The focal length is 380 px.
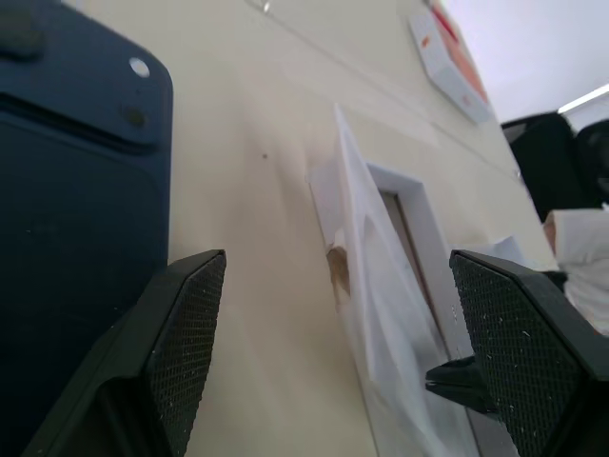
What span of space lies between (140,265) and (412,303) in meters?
0.140

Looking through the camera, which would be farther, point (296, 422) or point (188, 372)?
point (296, 422)

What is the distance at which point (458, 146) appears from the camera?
43.4 centimetres

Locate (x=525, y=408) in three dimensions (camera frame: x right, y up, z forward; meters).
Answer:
(0.041, -0.033, 0.069)

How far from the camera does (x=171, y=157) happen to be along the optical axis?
124 millimetres

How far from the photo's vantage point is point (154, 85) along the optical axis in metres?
0.121

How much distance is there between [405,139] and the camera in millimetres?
312

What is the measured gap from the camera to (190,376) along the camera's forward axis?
74 millimetres

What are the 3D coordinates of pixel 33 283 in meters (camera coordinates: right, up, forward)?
(-0.056, -0.011, 0.077)

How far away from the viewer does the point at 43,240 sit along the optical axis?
82 millimetres

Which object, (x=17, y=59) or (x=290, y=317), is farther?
(x=290, y=317)

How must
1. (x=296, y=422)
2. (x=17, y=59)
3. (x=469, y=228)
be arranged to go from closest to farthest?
(x=17, y=59)
(x=296, y=422)
(x=469, y=228)

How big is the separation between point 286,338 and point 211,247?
4.3 centimetres

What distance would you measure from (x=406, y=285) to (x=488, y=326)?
4.23 inches

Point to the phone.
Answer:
(66,228)

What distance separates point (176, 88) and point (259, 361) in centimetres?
10.2

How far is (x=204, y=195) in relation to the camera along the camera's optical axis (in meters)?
0.129

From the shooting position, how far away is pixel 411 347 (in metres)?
0.187
